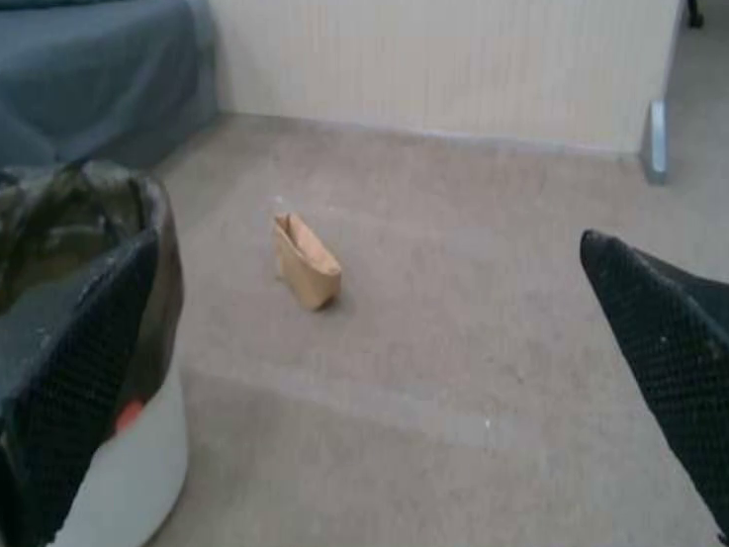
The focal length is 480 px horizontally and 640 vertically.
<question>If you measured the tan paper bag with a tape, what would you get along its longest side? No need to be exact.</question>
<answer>17 centimeters</answer>
